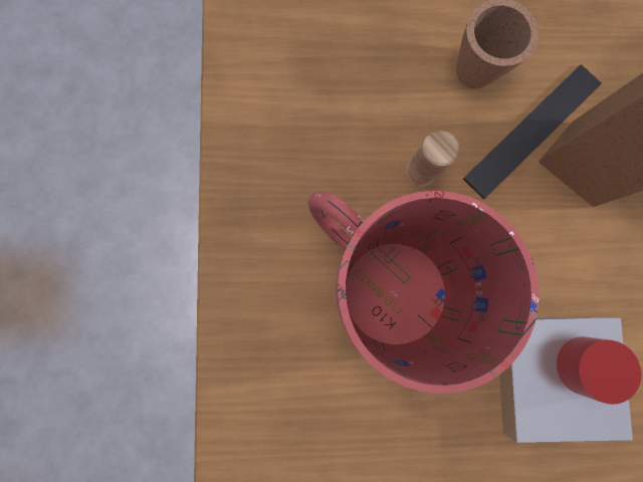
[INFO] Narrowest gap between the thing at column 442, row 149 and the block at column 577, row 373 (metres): 0.107 meters
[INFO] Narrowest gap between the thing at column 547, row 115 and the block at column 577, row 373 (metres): 0.087 meters
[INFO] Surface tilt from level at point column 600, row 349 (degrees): 0 degrees
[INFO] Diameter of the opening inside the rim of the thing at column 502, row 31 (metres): 0.038 meters
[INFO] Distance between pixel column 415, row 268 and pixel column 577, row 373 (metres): 0.118 meters
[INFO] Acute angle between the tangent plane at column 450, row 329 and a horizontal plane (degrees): 84 degrees
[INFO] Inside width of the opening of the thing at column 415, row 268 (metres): 0.087 meters
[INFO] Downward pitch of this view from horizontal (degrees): 82 degrees
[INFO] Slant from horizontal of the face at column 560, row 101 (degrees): 0 degrees
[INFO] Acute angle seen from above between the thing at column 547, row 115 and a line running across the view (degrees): 44 degrees
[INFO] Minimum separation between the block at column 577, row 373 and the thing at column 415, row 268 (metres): 0.033 meters
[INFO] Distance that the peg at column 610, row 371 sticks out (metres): 0.026 meters
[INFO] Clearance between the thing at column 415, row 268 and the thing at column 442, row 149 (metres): 0.036 meters
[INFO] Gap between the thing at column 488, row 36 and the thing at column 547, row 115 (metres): 0.036 meters
